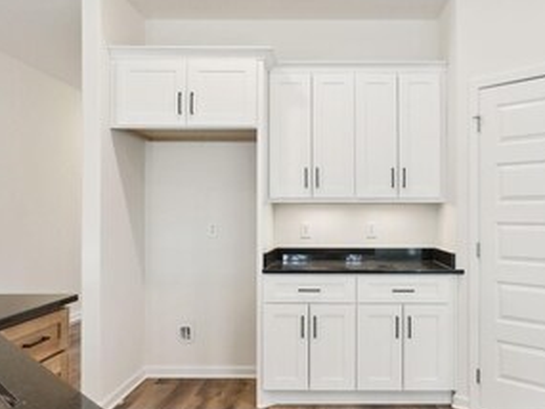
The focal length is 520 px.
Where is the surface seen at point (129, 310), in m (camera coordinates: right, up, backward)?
(-0.98, -0.76, -3.77)

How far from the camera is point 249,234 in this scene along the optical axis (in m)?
4.04

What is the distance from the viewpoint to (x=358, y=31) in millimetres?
3928

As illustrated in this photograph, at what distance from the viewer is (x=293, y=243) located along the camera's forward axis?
3.95 meters

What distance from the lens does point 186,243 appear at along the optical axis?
13.4 ft

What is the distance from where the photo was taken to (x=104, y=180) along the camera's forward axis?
3.41 m

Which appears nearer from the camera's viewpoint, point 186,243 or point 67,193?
point 186,243

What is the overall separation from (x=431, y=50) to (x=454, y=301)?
1.90m

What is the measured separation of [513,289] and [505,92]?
116 cm

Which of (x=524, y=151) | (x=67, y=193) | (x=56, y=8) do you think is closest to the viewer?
(x=524, y=151)

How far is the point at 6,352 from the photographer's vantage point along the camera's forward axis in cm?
133

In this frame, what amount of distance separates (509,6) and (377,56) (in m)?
1.11

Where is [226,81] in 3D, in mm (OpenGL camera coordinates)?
(-278, 801, -3472)

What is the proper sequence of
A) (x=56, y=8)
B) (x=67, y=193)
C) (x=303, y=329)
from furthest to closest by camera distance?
(x=67, y=193)
(x=56, y=8)
(x=303, y=329)

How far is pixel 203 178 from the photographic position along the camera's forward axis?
408cm

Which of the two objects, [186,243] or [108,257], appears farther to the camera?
[186,243]

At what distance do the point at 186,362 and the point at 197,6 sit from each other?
8.67 ft

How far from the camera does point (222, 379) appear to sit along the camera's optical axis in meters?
3.97

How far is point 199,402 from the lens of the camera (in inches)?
139

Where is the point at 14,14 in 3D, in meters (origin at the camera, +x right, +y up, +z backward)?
(-1.86, 1.39, -4.09)

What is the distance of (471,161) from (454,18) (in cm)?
96

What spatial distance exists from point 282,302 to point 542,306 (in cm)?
158

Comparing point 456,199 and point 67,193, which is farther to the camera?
point 67,193
